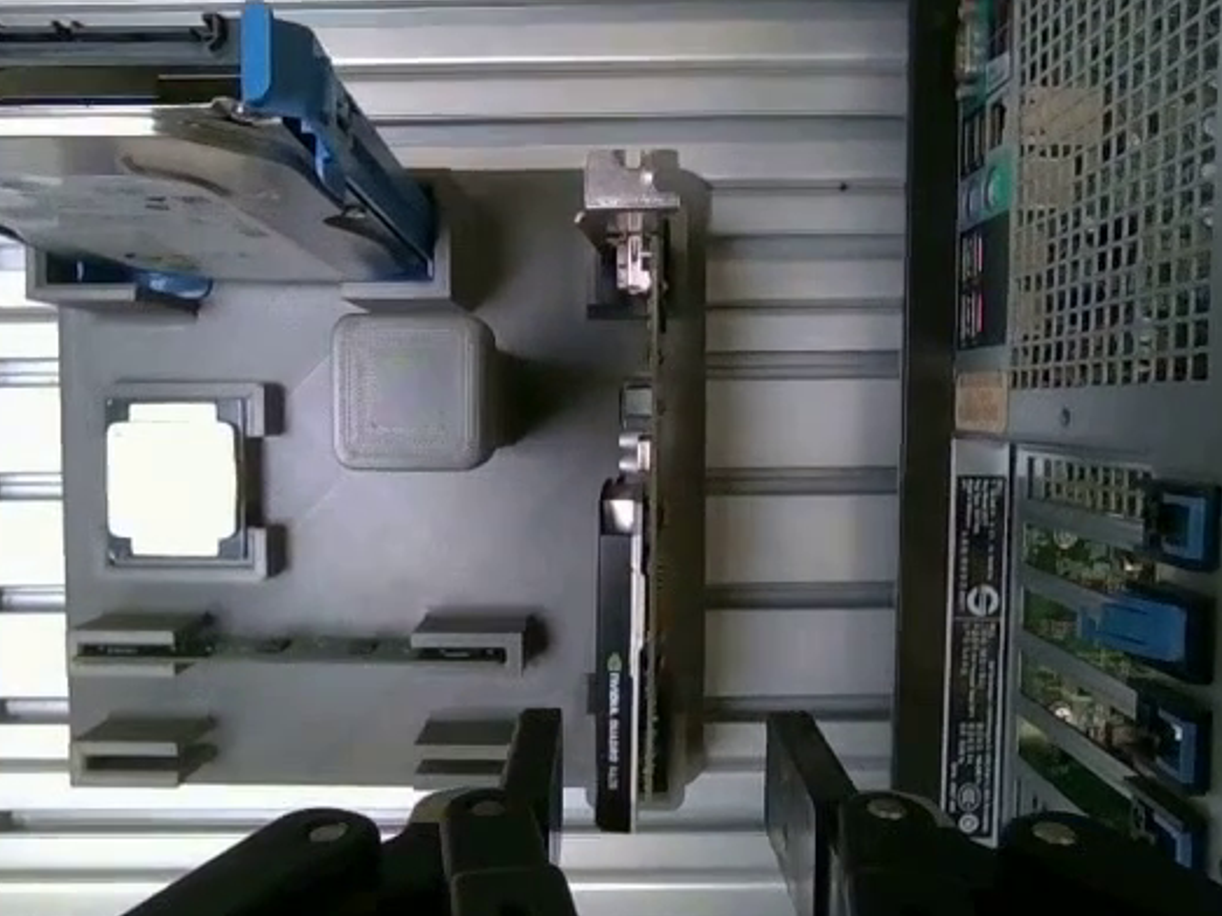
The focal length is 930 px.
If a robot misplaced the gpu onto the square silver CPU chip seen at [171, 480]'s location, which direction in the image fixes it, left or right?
Right.
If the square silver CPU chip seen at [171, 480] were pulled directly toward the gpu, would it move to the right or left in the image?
Right.
